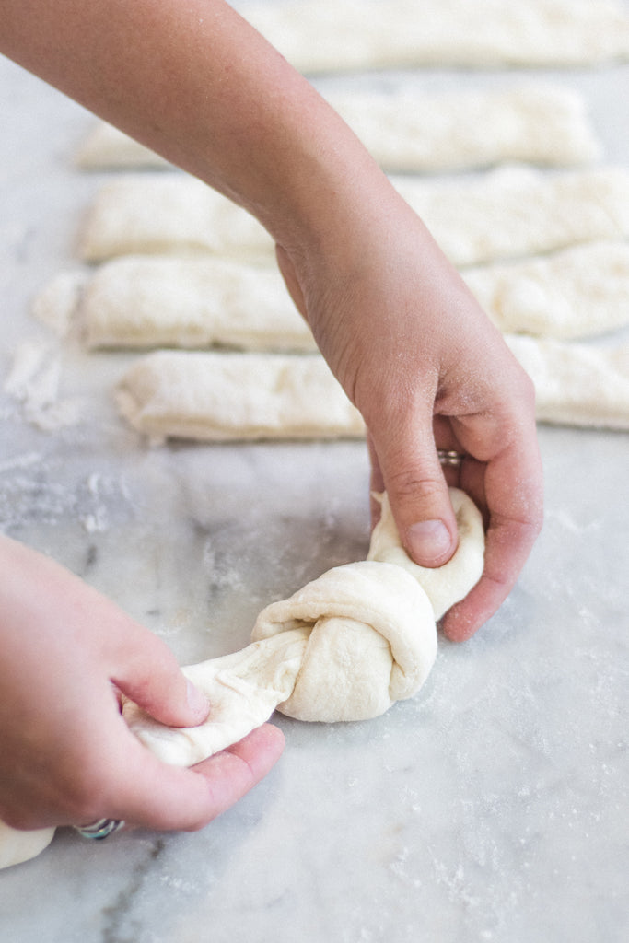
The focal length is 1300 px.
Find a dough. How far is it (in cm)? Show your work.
Position in the image: (425, 130)
Edge pixels: (81, 149), (587, 122)
Size in pixels = sqrt((587 - 81)^2 + (149 - 122)^2) = 507 px
Physical size: about 24.3 cm
Distance = focal length * physical size / size in pixels = 1300 * 24.3 / 507 = 62.3 cm
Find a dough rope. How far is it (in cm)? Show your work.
Position in the image: (331, 644)
Edge pixels: (153, 751), (483, 548)
Size in pixels = sqrt((483 - 153)^2 + (751 - 548)^2) = 387 px
Physical size: about 11.8 cm
Distance = focal length * physical size / size in pixels = 1300 * 11.8 / 387 = 39.6 cm
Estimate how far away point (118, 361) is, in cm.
53.6
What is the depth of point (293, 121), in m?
0.407
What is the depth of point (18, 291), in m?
0.566
